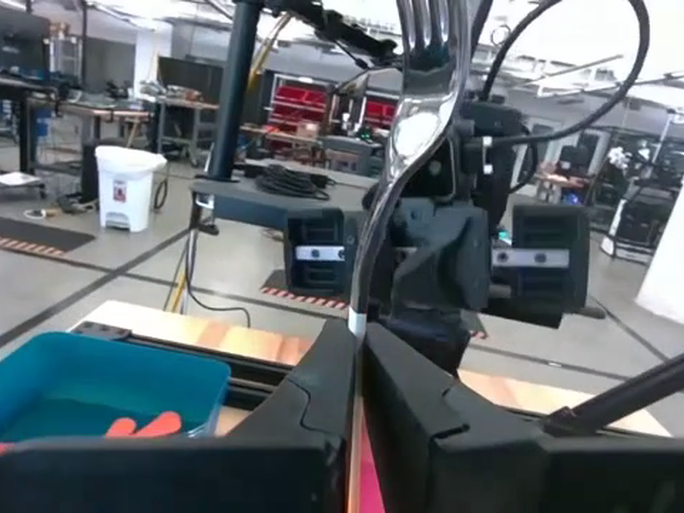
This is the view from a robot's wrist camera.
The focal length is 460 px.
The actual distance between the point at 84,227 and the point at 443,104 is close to 391.6 centimetres.
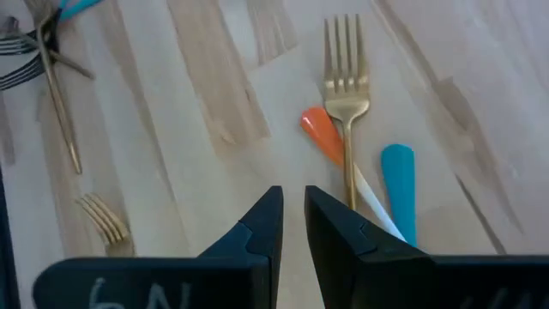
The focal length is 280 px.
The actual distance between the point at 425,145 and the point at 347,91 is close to 5.5 centimetres.
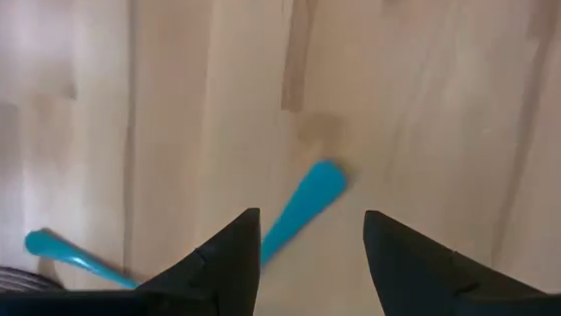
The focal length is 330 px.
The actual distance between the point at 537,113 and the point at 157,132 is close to 20.0 centimetres.
